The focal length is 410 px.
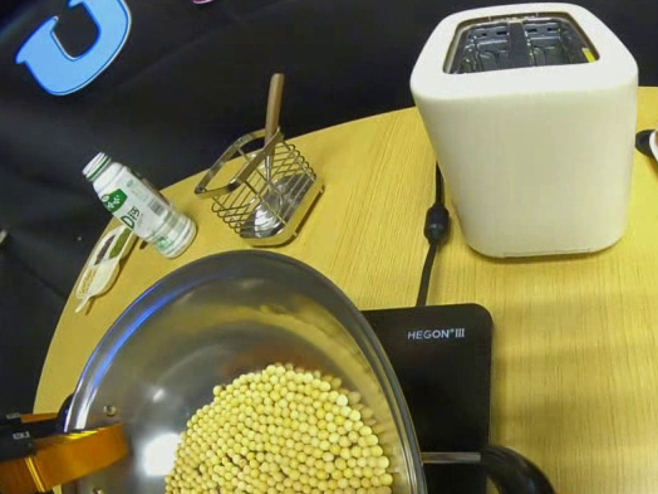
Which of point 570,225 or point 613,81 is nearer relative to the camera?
point 613,81

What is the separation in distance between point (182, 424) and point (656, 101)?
584mm

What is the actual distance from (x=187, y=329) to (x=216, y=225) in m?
0.319

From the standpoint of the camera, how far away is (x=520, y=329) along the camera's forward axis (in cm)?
23.4

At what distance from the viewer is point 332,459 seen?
0.188 m

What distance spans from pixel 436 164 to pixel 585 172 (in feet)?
0.749

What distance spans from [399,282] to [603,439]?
0.204m

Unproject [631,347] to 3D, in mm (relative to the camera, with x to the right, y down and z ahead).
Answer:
(177, 64, 183)

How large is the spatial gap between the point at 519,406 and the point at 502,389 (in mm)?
17

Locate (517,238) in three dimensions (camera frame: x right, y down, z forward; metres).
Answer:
(0.124, -0.009, 0.248)

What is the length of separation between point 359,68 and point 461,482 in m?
0.623

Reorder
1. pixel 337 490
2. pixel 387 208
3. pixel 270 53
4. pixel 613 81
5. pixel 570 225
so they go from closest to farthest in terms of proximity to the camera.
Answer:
pixel 613 81 < pixel 337 490 < pixel 570 225 < pixel 387 208 < pixel 270 53

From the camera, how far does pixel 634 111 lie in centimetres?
15.2

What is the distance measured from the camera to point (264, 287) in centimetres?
22.1

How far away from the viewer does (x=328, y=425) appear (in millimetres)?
202

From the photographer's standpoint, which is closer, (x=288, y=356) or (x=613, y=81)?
(x=613, y=81)

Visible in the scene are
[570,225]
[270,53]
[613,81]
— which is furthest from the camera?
[270,53]

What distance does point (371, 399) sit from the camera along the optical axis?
187 mm

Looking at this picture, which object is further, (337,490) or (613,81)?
(337,490)

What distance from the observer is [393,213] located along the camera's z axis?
0.383 metres

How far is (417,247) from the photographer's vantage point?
0.337 m

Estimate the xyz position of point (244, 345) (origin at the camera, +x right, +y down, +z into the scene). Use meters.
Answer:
(-0.059, 0.069, 0.258)

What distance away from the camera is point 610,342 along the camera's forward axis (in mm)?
193
